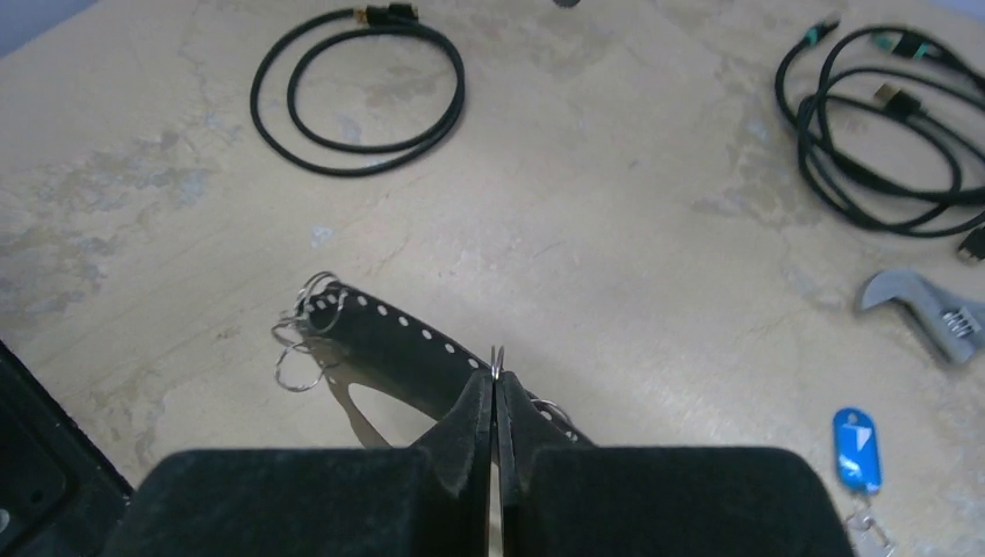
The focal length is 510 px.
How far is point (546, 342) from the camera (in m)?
0.320
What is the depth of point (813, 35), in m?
0.427
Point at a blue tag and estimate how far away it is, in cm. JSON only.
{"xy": [856, 443], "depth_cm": 28.9}
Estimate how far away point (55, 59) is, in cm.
42.1
